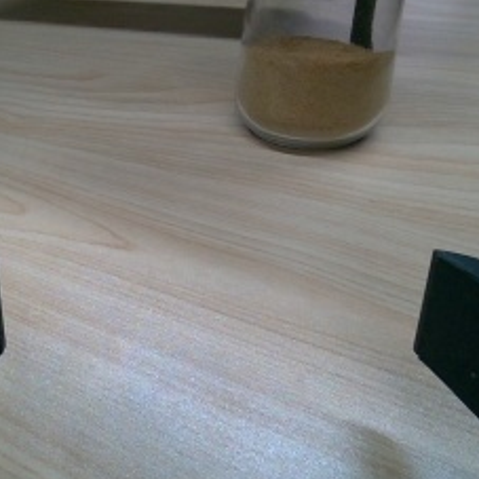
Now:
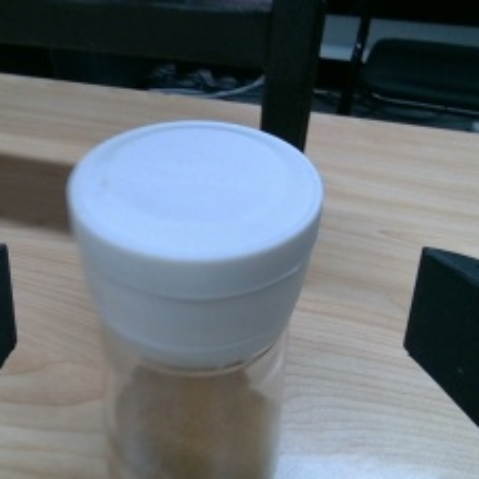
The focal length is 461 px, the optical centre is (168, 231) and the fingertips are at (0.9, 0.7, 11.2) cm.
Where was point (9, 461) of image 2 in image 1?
[149, 125]
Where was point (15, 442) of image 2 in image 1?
[153, 118]
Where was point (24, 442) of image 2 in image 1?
[160, 118]
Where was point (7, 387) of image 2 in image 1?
[141, 96]
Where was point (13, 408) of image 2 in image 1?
[149, 105]
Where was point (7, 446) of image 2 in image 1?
[146, 119]
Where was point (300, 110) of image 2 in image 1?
out of view
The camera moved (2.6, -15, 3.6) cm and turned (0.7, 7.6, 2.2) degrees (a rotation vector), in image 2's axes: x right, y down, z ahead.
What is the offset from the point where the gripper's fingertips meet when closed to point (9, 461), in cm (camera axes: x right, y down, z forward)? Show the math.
Same point in image 1: (149, 125)
Lens distortion: small
Without the rotation = (149, 125) rotated by (-0.7, -7.6, -2.2) degrees = (83, 131)
Shift in y = 131 - 461 = -330 px
Pixels from centre = 131 - 231 = -100 px
Depth = (focal length · move down - pixels from centre · move ahead) / shift = (461 · (-15) - (-100) · 3.6) / (-330) = (-6915 - (-360)) / (-330) = -6555 / (-330) = 19.9 cm
Right of the camera = (x - centre x) · depth / focal length = (9 - 168) · 19.9 / 461 = -6.9 cm
Down from the camera = (y - centre y) · depth / focal length = (461 - 231) · 19.9 / 461 = 9.9 cm
From the fingertips = (right, down, depth) - fingertips = (-6.9, 9.9, 19.9) - (0.9, 0.7, 11.2) = (-7.8, 9.2, 8.7) cm
Between the fingers? no
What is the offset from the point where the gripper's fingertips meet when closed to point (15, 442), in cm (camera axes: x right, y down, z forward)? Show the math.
Same point in image 1: (153, 118)
Lens distortion: small
Without the rotation = (153, 118) rotated by (-0.7, -7.6, -2.2) degrees = (87, 124)
Shift in y = 124 - 442 = -318 px
Pixels from centre = 124 - 231 = -107 px
Depth = (focal length · move down - pixels from centre · move ahead) / shift = (461 · (-15) - (-107) · 3.6) / (-318) = (-6915 - (-385.2)) / (-318) = -6529.8 / (-318) = 20.5 cm
Right of the camera = (x - centre x) · depth / focal length = (15 - 168) · 20.5 / 461 = -6.8 cm
Down from the camera = (y - centre y) · depth / focal length = (442 - 231) · 20.5 / 461 = 9.4 cm
From the fingertips = (right, down, depth) - fingertips = (-6.8, 9.4, 20.5) - (0.9, 0.7, 11.2) = (-7.7, 8.7, 9.3) cm
Between the fingers? no
